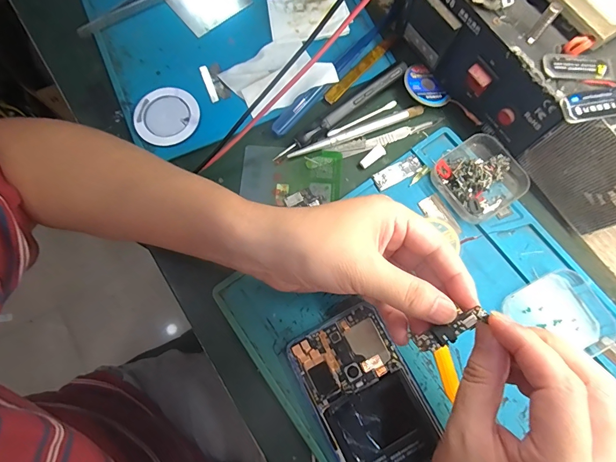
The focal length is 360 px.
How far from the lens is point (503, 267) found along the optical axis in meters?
0.292

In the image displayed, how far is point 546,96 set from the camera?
24.2cm

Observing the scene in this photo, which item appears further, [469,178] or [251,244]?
[469,178]

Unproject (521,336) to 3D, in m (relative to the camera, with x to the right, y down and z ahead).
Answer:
(0.105, 0.052, 0.179)

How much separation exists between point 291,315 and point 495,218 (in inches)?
7.24

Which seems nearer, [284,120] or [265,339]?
[265,339]

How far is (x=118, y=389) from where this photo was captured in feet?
1.502

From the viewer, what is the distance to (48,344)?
1018 mm

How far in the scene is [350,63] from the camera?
0.336 metres

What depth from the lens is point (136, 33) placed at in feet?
1.151

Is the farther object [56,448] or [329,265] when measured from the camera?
[56,448]

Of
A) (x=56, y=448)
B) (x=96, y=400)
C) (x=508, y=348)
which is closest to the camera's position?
(x=508, y=348)

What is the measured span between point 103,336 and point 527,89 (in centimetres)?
115.4

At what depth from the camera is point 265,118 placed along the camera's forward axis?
328 mm

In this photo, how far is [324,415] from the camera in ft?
0.848

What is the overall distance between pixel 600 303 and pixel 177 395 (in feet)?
1.511

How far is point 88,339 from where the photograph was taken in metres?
1.037

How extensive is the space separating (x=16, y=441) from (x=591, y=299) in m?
0.411

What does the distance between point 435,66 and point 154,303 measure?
100.7 cm

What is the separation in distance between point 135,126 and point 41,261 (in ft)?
2.883

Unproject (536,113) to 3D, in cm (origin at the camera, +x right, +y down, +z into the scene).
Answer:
(16.1, -8.3, 25.5)

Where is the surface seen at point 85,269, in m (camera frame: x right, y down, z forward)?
(-0.624, 0.109, 1.027)

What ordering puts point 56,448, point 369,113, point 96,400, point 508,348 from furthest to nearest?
point 96,400
point 369,113
point 56,448
point 508,348
